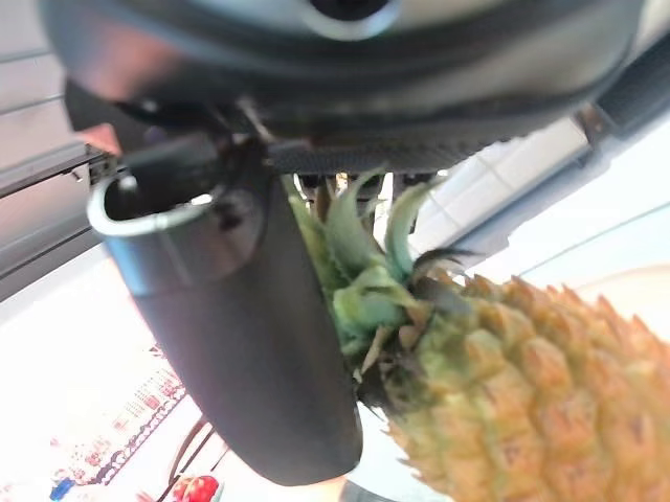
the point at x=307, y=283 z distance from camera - 7 centimetres
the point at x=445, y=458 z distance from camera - 9 centimetres
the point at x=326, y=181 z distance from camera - 9 centimetres
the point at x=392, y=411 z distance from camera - 10 centimetres
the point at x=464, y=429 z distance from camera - 9 centimetres
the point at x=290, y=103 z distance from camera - 5 centimetres
